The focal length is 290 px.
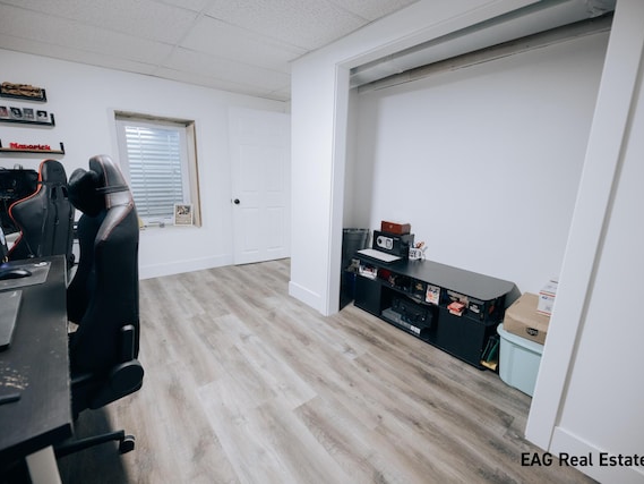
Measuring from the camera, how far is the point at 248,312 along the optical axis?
2880mm

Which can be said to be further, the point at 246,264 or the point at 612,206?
the point at 246,264

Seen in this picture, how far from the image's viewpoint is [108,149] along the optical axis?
128 inches

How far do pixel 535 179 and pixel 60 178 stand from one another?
3787 mm

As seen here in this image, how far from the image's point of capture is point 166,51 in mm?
2713

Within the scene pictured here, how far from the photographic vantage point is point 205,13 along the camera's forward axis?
2066 millimetres

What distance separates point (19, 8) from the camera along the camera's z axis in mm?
2007

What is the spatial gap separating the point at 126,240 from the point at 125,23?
2161 millimetres

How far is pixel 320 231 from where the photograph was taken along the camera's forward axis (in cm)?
284

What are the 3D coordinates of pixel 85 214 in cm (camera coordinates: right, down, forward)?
(-108, -12, 134)

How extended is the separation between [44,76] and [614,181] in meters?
4.48

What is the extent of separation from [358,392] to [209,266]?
3031 millimetres

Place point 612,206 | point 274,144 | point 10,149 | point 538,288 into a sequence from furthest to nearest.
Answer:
point 274,144 > point 10,149 > point 538,288 > point 612,206

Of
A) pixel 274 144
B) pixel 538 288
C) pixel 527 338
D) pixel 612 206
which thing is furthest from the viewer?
pixel 274 144

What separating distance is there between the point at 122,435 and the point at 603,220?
7.84 ft

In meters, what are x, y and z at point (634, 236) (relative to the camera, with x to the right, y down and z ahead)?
(1.28, -0.02, 1.21)

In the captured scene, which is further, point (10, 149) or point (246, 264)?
point (246, 264)

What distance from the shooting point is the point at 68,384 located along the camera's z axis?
25.7 inches

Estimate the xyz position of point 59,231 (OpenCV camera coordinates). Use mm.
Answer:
(-2176, -85, 2435)

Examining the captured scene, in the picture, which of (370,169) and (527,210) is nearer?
(527,210)

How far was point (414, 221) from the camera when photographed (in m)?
3.02

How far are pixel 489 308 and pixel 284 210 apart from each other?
3.18 m

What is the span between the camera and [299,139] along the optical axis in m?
2.94
